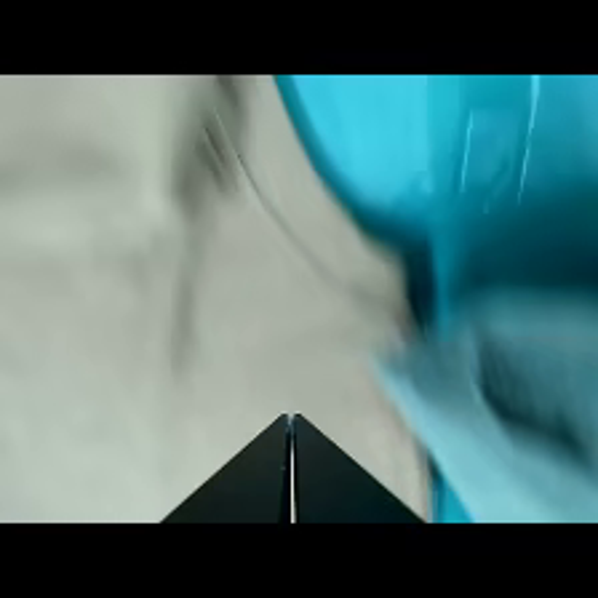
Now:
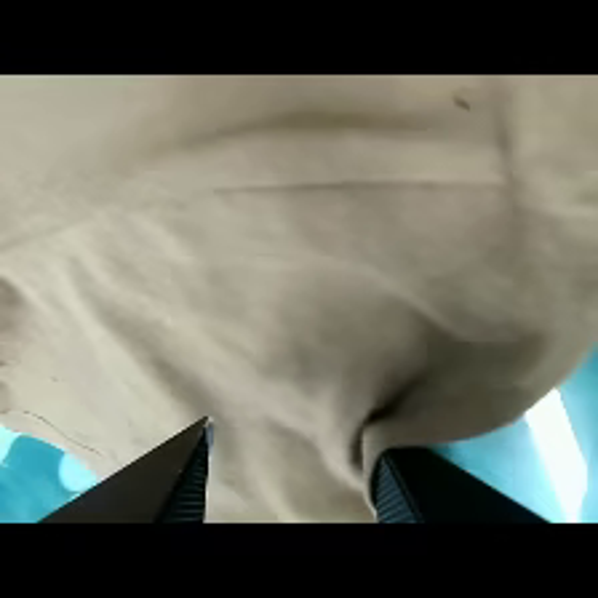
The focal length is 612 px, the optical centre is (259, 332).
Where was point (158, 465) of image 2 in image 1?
on the gripper
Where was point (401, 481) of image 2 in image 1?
on the gripper
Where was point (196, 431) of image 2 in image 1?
on the gripper
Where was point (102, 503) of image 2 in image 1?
on the gripper
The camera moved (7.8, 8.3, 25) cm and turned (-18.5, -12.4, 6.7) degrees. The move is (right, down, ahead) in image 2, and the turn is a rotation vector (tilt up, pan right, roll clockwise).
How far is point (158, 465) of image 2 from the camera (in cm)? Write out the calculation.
In image 1: it moves with the camera, so can't triangulate
Depth by eye: about 13.0 cm
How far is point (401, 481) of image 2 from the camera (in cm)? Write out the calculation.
In image 1: it moves with the camera, so can't triangulate
Depth by eye: about 12.7 cm
